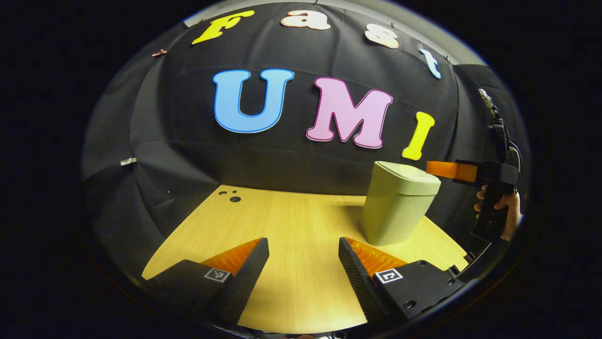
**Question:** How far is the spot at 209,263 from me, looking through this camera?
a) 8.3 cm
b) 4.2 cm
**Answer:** a

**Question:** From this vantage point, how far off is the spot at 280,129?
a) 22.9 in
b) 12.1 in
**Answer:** a

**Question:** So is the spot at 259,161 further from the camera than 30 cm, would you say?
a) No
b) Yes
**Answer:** b

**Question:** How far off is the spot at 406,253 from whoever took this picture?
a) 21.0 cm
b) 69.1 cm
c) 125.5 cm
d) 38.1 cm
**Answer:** d

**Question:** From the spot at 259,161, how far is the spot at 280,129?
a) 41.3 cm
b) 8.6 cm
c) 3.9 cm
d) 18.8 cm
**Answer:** d

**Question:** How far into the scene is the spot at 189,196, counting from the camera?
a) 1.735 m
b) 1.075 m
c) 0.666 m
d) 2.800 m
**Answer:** c

